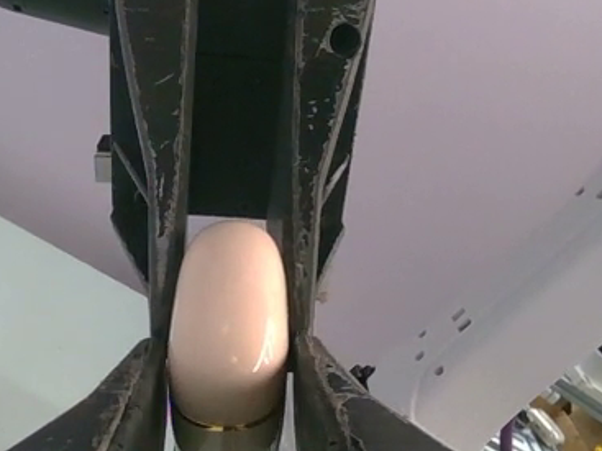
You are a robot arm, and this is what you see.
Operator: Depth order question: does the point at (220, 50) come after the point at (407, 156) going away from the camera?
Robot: No.
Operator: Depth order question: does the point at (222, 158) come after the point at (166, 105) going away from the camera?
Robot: Yes.
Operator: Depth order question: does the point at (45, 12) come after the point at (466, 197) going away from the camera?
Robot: No.
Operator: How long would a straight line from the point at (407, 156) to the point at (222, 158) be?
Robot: 18.2 inches.
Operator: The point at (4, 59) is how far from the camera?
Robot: 22.9 inches.
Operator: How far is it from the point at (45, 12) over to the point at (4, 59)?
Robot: 14.1 inches.
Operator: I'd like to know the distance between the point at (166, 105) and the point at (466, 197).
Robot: 21.5 inches.
